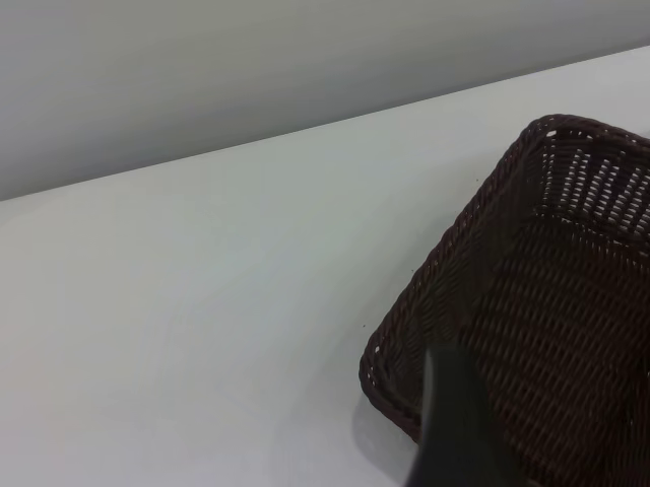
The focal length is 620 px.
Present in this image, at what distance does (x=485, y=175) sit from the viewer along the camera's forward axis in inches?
24.96

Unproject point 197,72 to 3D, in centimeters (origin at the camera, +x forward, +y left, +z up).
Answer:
(66.0, 14.2, 18.9)

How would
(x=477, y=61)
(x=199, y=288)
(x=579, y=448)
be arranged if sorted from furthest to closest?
1. (x=477, y=61)
2. (x=199, y=288)
3. (x=579, y=448)

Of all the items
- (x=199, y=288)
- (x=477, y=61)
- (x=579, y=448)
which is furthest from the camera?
(x=477, y=61)

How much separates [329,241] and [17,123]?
0.348m

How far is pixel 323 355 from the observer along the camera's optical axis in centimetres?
52.7

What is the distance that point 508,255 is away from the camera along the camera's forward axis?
566mm

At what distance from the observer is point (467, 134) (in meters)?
0.672

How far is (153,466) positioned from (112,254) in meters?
0.219

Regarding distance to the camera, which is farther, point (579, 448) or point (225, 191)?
point (225, 191)

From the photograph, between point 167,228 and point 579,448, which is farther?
point 167,228

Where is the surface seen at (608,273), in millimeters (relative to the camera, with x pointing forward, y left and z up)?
(550, -242, -20)

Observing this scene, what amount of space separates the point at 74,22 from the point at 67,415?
13.89 inches

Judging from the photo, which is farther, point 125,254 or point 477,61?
point 477,61

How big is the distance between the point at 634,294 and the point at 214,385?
36.3cm

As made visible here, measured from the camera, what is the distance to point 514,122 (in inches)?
26.68

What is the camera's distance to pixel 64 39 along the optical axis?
59.0cm

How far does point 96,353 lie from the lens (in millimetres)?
542

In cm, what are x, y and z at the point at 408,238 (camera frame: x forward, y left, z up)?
(59.4, -7.3, 1.2)

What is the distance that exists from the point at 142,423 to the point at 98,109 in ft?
1.127

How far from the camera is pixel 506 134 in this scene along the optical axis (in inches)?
26.29

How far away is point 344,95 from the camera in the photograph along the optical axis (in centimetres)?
74.4

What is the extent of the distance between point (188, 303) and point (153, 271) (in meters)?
0.054
